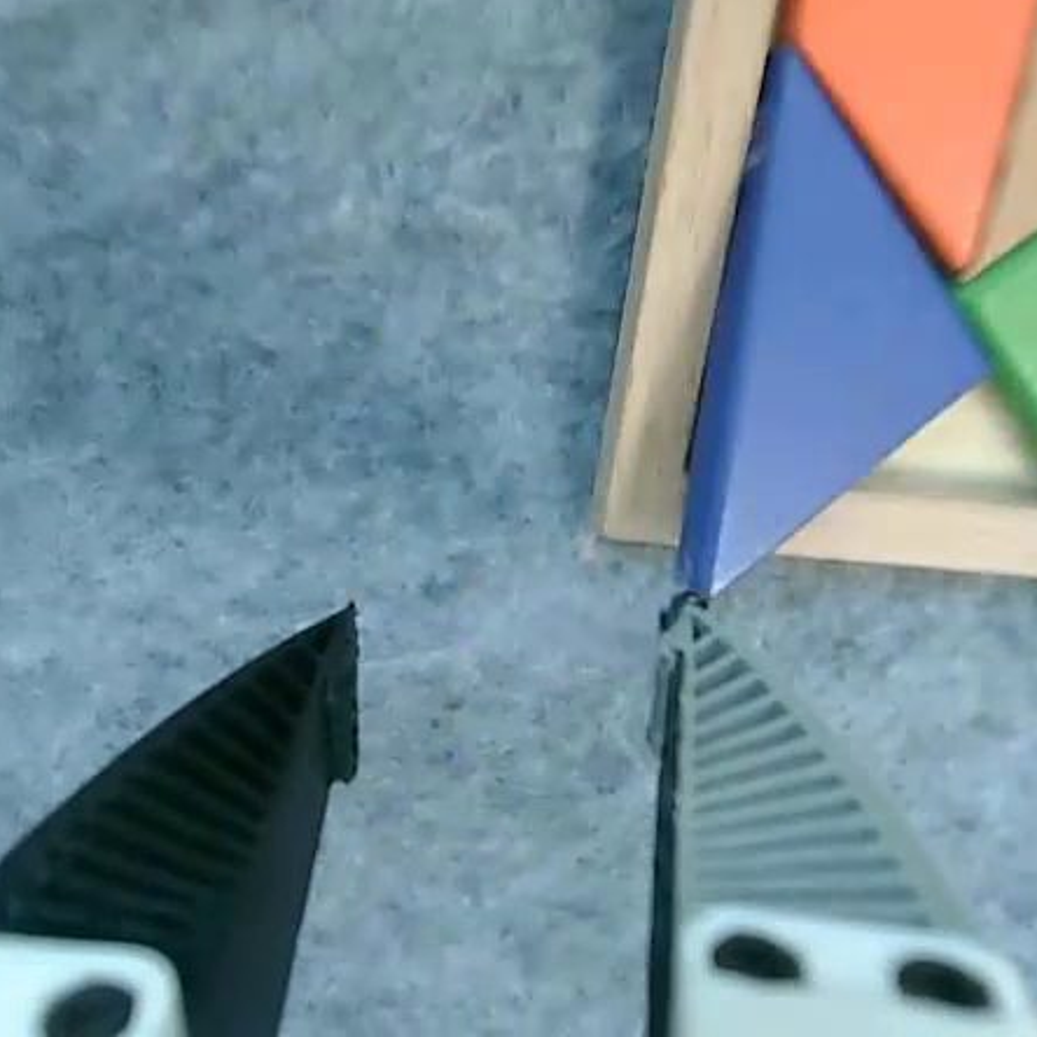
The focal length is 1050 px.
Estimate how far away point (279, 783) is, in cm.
10.1
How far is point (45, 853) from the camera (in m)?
0.09
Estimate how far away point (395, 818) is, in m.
0.17
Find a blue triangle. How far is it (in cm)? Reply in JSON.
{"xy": [844, 346], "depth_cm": 12.5}
